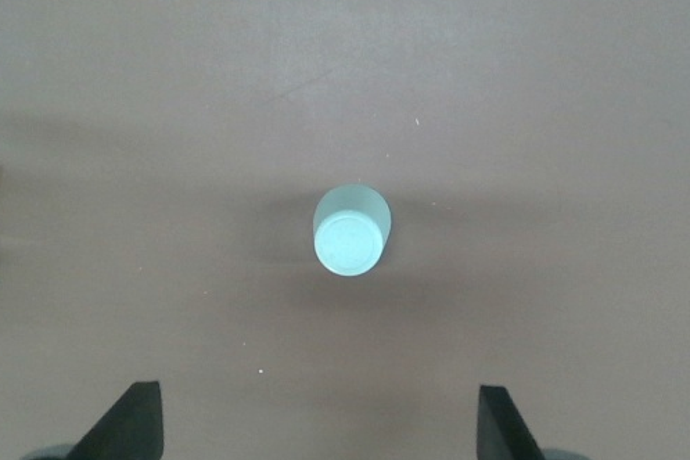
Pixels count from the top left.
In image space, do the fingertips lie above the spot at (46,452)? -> Yes
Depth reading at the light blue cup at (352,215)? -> About 43.6 cm
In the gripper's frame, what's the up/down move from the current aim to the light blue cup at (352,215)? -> 1.8 cm up
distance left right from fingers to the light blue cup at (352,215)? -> 0.7 cm to the right
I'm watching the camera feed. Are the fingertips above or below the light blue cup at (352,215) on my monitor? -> Below
